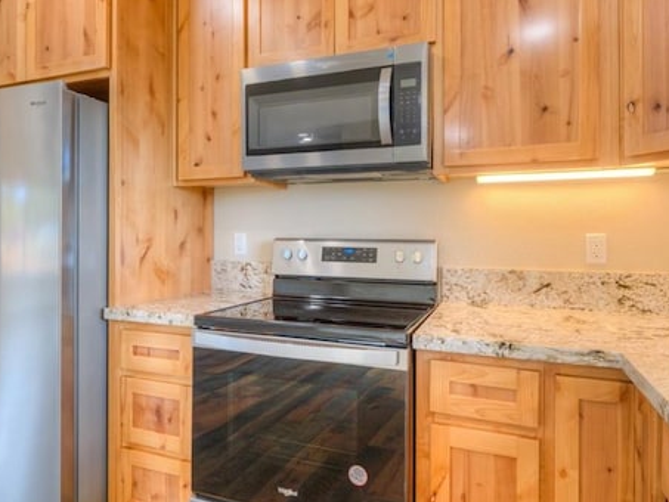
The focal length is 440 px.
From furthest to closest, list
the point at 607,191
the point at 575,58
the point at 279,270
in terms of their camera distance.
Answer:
the point at 279,270 > the point at 607,191 > the point at 575,58

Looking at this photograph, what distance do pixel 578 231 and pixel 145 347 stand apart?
1.74 m

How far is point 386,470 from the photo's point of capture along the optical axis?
1.30m

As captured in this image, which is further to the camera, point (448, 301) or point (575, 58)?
point (448, 301)

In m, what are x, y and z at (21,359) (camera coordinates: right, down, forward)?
(-1.17, 0.40, 1.64)

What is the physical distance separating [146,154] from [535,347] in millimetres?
1644

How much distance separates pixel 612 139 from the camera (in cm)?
139

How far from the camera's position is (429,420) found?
1.30m

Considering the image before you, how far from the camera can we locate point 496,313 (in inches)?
62.7

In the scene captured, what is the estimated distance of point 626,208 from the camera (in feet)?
5.37

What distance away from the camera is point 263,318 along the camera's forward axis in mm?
1526

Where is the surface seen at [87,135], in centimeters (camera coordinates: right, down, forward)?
(-95, -45, 167)

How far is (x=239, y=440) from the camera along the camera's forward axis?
1497 millimetres

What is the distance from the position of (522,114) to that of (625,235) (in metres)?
0.63

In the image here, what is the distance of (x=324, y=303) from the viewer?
191 centimetres

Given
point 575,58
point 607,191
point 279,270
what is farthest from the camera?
point 279,270

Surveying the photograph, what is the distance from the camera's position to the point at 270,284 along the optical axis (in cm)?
213

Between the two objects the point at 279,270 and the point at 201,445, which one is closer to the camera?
the point at 201,445

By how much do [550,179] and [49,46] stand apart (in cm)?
210

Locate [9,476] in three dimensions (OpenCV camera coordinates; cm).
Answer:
(-123, 85, 167)

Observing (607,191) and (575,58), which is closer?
(575,58)

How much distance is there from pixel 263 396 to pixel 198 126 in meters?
1.19

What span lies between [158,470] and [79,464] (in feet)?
0.95
